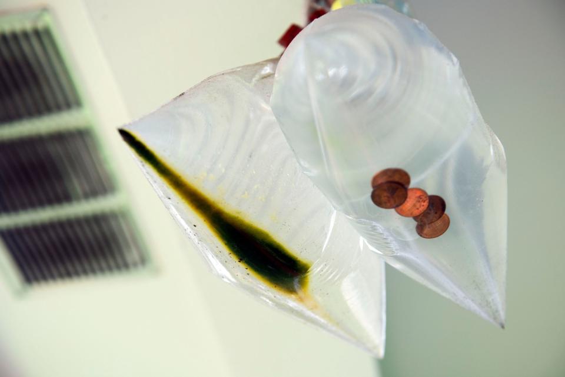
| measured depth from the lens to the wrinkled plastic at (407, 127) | 34.4 cm |
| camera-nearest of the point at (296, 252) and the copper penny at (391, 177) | the copper penny at (391, 177) |
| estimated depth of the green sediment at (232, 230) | 40.4 cm |
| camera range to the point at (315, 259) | 42.6 cm |
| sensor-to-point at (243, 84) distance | 40.9 cm |
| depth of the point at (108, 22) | 60.1 cm |
